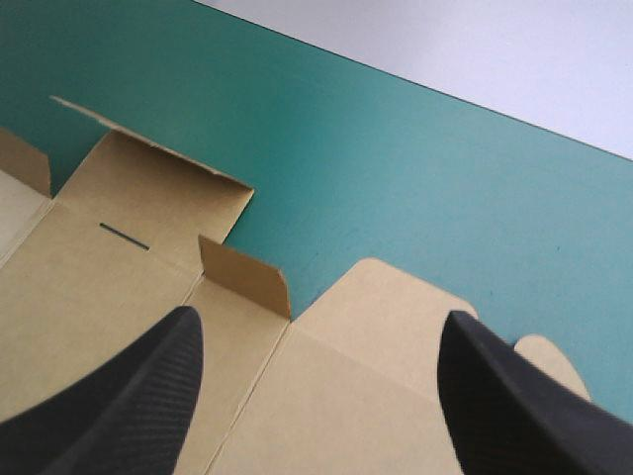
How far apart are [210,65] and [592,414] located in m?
0.578

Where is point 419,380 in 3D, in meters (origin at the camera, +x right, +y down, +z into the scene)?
(0.092, 0.147, 0.434)

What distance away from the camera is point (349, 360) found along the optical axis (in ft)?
1.447

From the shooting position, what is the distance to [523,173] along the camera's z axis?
1.724 feet

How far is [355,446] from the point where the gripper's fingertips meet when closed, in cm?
33.3

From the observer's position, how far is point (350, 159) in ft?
1.746

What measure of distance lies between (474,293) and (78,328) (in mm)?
371

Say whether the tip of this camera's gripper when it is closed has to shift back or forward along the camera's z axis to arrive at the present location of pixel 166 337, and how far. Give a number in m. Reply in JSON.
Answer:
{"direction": "back", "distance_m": 0.023}

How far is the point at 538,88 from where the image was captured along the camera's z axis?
579mm

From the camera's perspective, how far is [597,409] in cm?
7.9

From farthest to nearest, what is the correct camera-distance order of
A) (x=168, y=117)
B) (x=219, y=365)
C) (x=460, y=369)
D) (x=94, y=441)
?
(x=168, y=117) → (x=219, y=365) → (x=460, y=369) → (x=94, y=441)

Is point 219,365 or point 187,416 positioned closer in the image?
point 187,416

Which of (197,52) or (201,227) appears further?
(197,52)

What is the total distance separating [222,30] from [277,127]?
163 millimetres

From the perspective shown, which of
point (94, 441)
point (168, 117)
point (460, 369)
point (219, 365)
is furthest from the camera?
point (168, 117)

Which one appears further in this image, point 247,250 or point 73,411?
point 247,250

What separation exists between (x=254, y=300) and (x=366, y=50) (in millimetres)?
337

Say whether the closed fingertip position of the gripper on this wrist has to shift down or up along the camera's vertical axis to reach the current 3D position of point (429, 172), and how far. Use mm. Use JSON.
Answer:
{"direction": "up", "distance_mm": 77}

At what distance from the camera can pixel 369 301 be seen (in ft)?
1.524

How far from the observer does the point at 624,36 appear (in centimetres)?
61.6

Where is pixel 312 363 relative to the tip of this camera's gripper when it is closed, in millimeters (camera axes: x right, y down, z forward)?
(-4, 102, 318)

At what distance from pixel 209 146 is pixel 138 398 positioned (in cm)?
47.6

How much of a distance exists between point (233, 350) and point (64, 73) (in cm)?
38.9

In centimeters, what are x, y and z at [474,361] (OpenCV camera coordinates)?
(3.2, 2.9, 9.8)

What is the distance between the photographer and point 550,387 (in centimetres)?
8.6

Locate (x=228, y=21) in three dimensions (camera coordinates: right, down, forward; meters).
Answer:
(-0.109, -0.244, 0.619)

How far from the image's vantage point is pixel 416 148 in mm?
538
